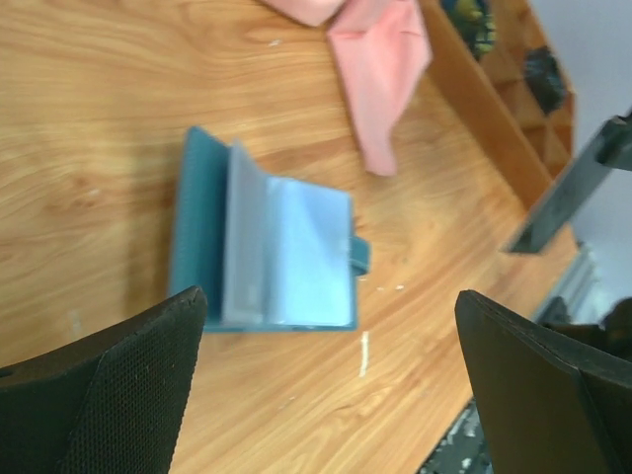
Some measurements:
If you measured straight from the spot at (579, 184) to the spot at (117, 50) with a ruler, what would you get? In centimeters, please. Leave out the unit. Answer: 26.6
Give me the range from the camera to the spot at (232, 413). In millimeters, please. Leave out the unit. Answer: 244
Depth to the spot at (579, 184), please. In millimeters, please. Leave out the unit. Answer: 230
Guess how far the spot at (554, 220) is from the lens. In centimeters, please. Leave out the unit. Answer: 23.8
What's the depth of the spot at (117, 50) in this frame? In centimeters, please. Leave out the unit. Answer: 23.7
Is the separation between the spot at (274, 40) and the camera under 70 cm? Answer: Yep.
